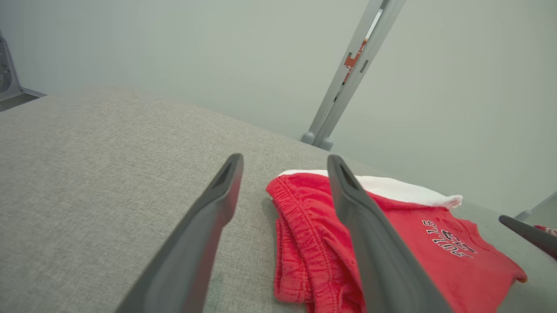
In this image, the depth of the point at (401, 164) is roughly 737 millimetres.
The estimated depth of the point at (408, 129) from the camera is 663 millimetres.
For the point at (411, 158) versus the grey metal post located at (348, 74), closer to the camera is the grey metal post located at (348, 74).
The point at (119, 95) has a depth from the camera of 317 millimetres.
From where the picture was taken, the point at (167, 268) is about 55 millimetres away.
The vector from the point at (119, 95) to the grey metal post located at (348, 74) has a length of 532 millimetres.
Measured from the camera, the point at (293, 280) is 148 millimetres away.
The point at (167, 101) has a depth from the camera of 348 millimetres.
